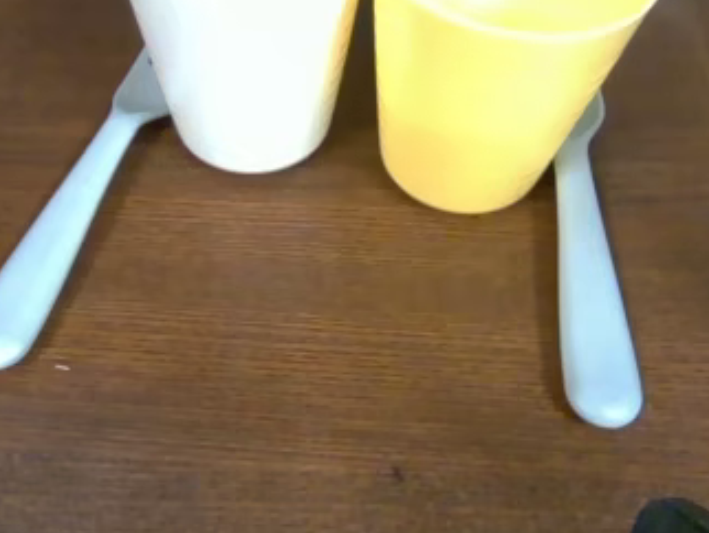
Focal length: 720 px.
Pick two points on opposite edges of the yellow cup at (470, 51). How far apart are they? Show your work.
Actual span ~ 6.5 cm
Edge pixels: (377, 51), (622, 51)
Span in pixels = 622 - 377 = 245 px
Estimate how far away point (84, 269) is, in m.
0.23
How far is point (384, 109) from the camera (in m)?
0.23
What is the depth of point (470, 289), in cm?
23.1
